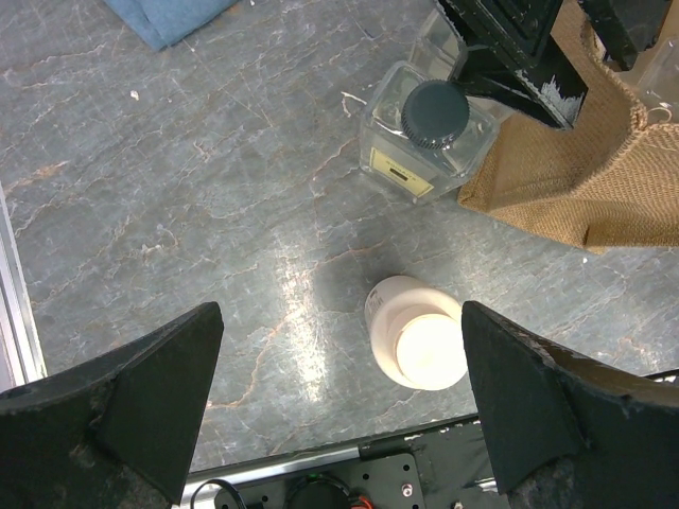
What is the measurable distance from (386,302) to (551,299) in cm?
20.9

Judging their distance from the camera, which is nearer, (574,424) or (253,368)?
(574,424)

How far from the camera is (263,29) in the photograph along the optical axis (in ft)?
1.298

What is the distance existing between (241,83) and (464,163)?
0.260 m

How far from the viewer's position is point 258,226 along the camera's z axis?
1.317ft

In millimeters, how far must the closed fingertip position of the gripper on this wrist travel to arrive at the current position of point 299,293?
258

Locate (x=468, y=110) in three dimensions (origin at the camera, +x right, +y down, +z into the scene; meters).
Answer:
(0.065, -0.076, 0.218)

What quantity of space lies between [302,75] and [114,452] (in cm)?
38.0

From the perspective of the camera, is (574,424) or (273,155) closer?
(574,424)

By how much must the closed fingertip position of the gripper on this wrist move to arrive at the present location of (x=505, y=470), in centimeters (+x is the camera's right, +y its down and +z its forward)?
(4.5, 3.8, -4.1)

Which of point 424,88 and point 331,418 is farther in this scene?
point 331,418

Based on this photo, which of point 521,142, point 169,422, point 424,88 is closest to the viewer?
point 169,422

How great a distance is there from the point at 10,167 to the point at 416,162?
0.403m

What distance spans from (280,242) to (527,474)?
13.00 inches

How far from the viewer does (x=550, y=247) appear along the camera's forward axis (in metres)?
0.399

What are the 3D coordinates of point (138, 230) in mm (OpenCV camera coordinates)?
(-203, -23, 403)

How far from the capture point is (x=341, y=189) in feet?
1.311

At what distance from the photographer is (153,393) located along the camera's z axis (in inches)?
3.77

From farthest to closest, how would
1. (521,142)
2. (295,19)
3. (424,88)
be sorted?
(295,19) > (521,142) > (424,88)

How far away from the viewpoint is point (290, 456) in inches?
16.03

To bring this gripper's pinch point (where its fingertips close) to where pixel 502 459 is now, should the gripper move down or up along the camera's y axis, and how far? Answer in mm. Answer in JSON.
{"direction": "down", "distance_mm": 36}

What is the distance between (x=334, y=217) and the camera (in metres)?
0.400

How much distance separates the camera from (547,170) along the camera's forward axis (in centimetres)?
27.1

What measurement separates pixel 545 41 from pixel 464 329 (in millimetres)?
109

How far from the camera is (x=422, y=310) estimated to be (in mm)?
260

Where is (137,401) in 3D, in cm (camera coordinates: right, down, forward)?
(-4.5, 3.2, 8.9)

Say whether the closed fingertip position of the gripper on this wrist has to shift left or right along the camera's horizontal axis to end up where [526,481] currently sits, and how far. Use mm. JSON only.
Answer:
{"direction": "right", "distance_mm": 45}
